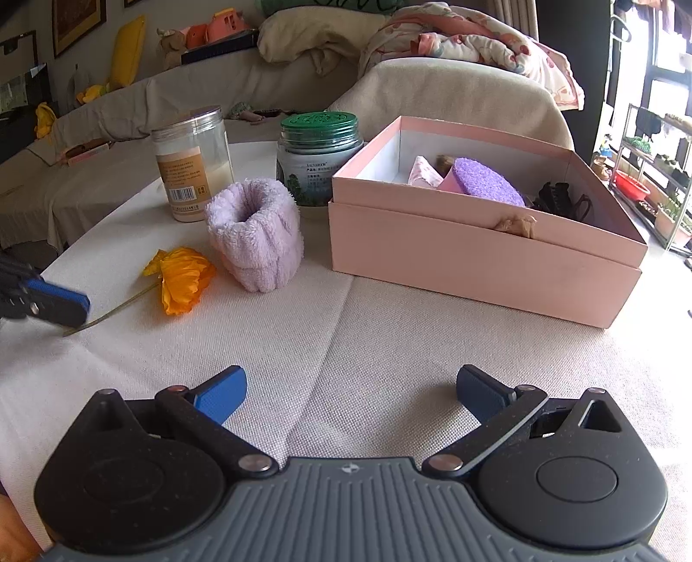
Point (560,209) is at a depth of 9.6 inches.
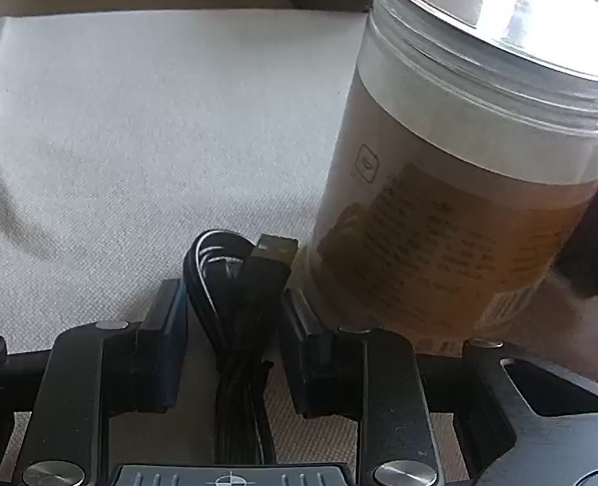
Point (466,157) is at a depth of 4.8 inches.
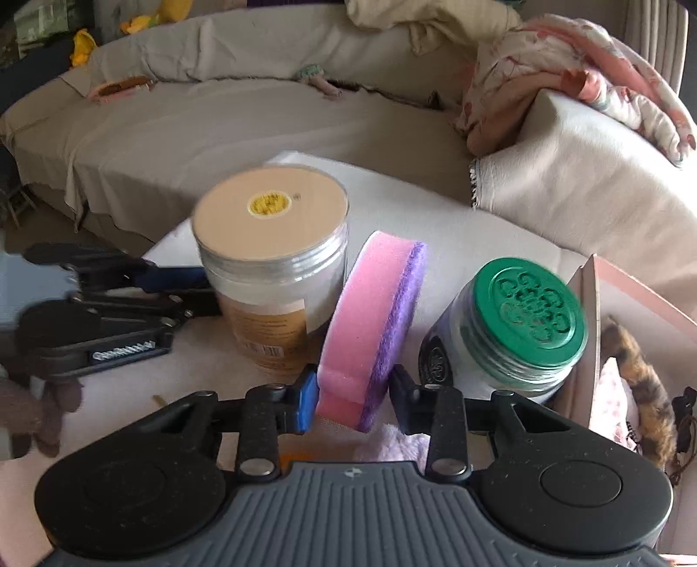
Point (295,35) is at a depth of 29.0 inches.
